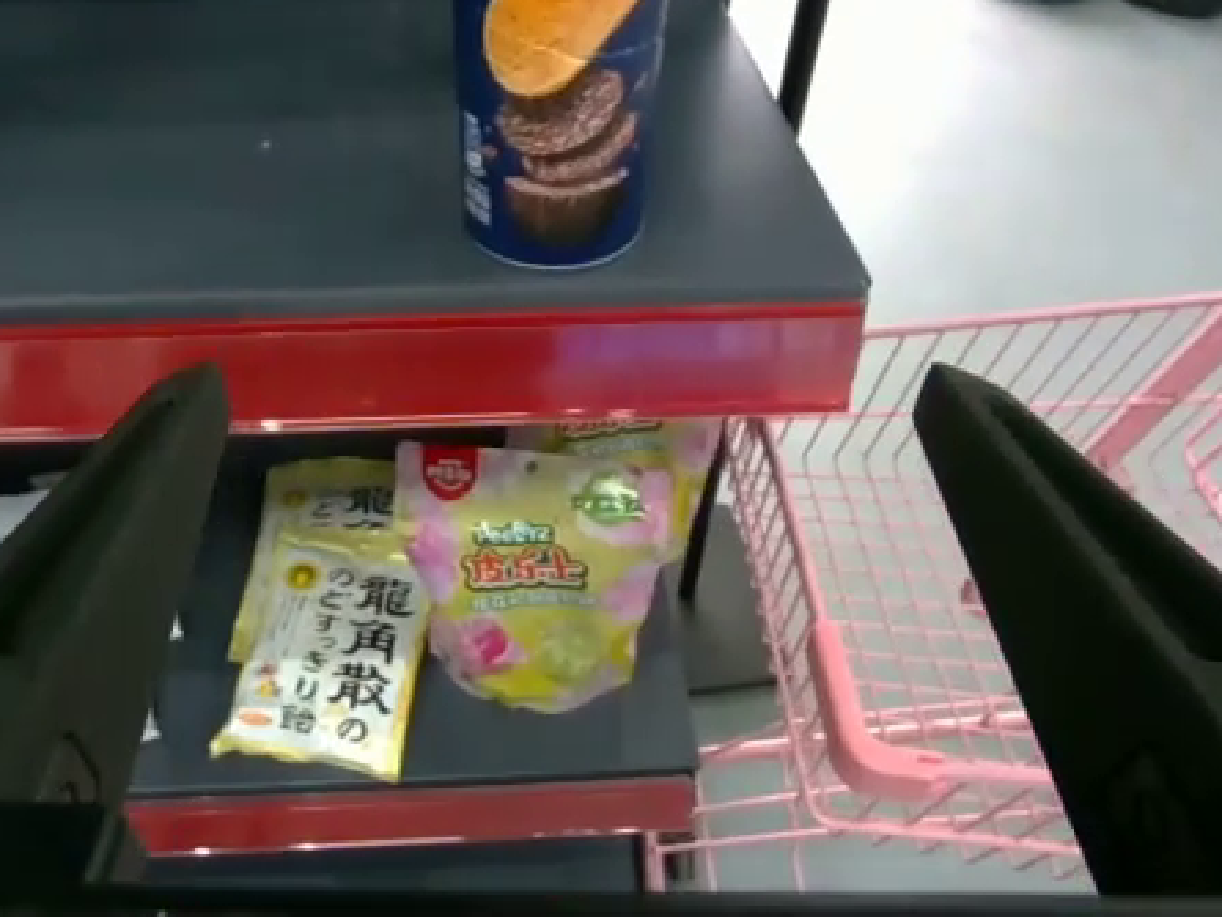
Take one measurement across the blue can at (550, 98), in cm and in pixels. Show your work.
Real size: about 5.9 cm
Edges: (459, 98), (652, 98)
Size in the image = 652 - 459 = 193 px
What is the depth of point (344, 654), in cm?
64.2
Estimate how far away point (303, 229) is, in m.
0.334
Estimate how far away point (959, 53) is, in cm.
259.7
